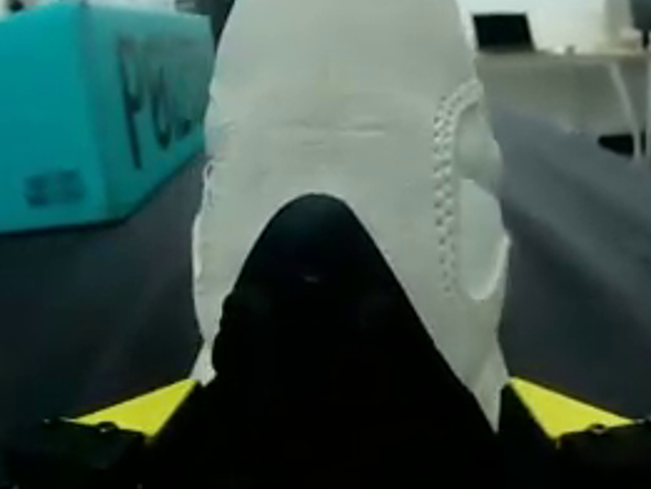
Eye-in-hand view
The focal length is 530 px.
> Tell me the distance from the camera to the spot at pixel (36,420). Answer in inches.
about 6.1 inches
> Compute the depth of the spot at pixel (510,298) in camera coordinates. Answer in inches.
about 8.0 inches
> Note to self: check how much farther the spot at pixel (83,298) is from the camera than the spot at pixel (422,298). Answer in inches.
about 5.8 inches
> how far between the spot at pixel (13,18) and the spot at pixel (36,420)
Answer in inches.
about 10.9 inches
